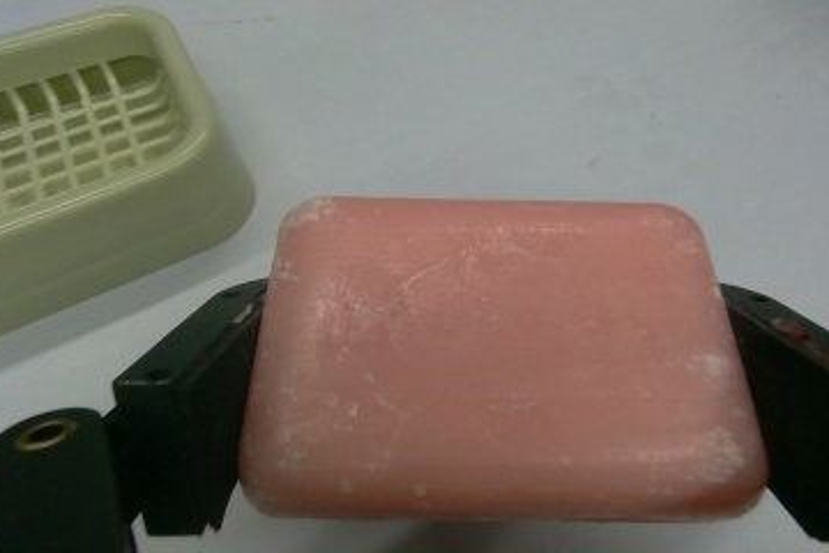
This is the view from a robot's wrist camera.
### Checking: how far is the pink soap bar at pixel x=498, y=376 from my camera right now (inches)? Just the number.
2.5

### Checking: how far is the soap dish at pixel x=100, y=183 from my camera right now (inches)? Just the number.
5.1

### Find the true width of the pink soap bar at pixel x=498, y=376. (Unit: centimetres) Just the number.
4.4

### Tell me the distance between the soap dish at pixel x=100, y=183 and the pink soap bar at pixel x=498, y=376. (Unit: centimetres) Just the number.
12.3

